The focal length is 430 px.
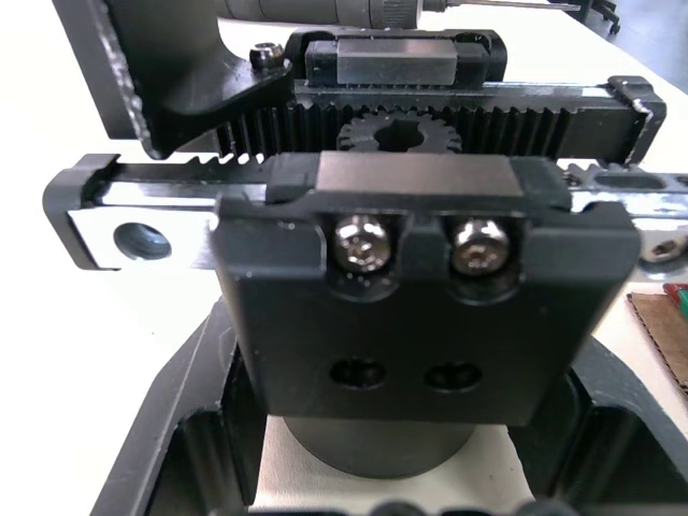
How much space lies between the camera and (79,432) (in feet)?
0.284

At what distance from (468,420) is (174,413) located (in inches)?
1.68

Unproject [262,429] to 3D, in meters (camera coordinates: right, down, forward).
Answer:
(-0.015, 0.034, 0.082)

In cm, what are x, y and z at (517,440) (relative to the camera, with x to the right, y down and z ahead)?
(3.5, 3.7, 8.1)

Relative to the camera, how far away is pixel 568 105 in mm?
71

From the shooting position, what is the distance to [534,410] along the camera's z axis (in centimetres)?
6.1

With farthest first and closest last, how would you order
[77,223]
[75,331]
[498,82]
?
[75,331], [498,82], [77,223]

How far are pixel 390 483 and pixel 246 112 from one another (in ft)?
0.248

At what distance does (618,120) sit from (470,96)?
0.086ft

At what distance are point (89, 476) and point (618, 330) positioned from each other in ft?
0.417

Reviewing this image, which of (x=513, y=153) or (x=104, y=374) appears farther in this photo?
(x=104, y=374)

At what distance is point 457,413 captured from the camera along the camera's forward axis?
0.061m

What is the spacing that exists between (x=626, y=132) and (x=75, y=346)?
0.421 feet

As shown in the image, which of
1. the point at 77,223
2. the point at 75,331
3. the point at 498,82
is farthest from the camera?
the point at 75,331

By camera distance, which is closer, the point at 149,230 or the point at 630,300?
the point at 149,230

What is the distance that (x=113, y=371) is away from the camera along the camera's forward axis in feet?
0.322

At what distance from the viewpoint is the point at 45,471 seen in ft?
0.265

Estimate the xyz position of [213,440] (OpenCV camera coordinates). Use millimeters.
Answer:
(-19, 27, 61)

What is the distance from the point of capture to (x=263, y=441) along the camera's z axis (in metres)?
0.089

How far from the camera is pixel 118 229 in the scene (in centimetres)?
6.1

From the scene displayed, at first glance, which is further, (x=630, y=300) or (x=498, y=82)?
(x=630, y=300)

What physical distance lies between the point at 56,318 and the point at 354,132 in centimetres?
9.6

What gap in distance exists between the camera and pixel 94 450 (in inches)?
3.27
